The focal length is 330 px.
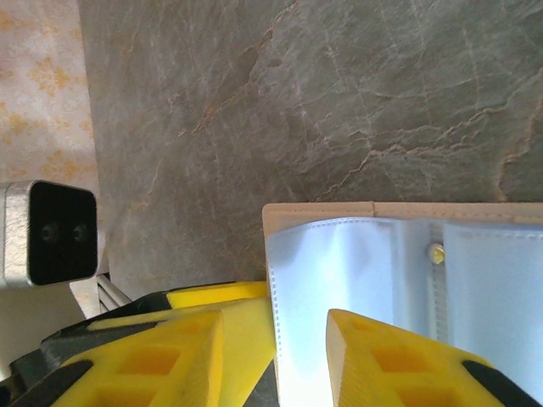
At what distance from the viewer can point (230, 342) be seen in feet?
0.330

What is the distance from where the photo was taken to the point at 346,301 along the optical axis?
0.420 ft

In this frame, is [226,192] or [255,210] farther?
[226,192]

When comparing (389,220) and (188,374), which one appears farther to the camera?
(389,220)

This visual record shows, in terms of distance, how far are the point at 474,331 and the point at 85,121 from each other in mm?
598

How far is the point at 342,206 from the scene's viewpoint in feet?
0.435

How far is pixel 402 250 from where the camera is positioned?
4.36 inches

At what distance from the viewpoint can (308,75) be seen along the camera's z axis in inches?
5.49

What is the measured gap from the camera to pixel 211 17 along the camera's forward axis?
19.2cm

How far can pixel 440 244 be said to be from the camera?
0.102 m

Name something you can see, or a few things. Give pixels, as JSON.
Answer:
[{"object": "clear sleeve", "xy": [339, 271]}]

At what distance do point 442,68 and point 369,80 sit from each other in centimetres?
2.6

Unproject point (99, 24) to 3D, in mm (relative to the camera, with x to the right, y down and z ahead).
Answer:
(-199, -201, 373)

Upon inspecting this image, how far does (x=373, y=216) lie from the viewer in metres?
0.120

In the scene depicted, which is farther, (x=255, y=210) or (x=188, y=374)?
(x=255, y=210)

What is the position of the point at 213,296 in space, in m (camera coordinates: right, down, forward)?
(-0.031, 0.048, 0.167)

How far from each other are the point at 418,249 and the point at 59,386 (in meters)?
0.100

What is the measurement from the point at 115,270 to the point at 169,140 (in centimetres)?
27.5
